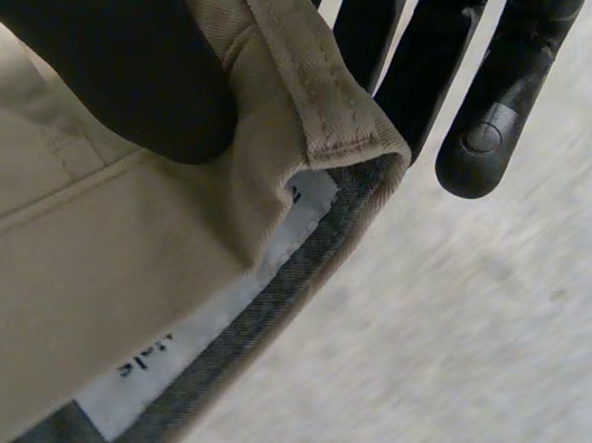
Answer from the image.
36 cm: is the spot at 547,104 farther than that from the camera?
Yes.

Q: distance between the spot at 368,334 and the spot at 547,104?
Roughly 36.4 cm.

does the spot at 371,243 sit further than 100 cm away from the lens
No.

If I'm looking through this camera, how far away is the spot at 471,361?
Around 61.2 cm.

